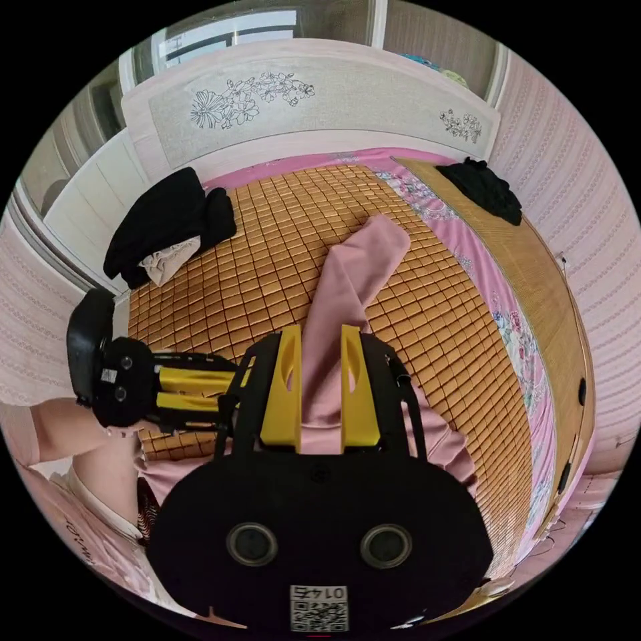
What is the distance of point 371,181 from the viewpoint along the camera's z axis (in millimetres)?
545

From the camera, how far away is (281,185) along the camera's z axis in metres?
0.520

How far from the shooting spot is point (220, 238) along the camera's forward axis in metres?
0.407

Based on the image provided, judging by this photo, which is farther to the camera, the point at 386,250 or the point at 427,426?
the point at 386,250

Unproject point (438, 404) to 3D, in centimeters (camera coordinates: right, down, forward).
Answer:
(24.1, 15.6, 32.0)

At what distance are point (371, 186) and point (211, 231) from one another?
21.34 inches

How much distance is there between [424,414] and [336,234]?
0.459 metres

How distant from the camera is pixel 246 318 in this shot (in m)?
0.362

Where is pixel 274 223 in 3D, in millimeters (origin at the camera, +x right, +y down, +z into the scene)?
(-126, -284, 453)

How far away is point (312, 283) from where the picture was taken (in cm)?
39.2

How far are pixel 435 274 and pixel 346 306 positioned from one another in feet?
0.900

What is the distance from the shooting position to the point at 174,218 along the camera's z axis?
1.003 feet

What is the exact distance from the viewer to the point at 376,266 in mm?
403

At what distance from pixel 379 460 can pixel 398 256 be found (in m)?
0.453

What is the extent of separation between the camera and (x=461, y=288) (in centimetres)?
40.6

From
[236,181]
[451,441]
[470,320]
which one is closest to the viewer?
[451,441]

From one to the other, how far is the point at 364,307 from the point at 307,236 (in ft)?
0.765

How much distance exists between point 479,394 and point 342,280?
0.415m

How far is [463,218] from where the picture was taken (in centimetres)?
52.7

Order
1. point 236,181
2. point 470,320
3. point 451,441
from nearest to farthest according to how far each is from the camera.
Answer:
point 451,441
point 470,320
point 236,181

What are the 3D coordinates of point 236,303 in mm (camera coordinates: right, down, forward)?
(-180, -52, 371)

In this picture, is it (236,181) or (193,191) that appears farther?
(236,181)
